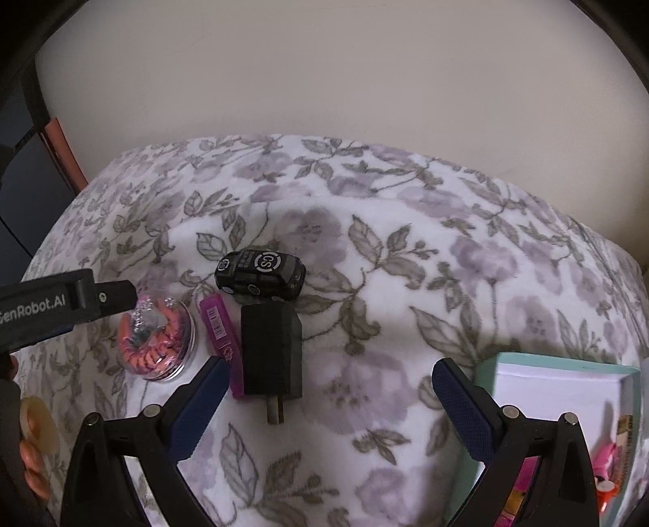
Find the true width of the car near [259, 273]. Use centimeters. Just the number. 3.5
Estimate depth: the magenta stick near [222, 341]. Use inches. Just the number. 6.2
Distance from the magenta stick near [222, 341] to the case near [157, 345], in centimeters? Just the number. 5.1
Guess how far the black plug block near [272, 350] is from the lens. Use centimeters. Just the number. 12.4
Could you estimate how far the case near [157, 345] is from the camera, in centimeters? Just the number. 14.4
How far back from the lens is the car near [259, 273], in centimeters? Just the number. 16.7
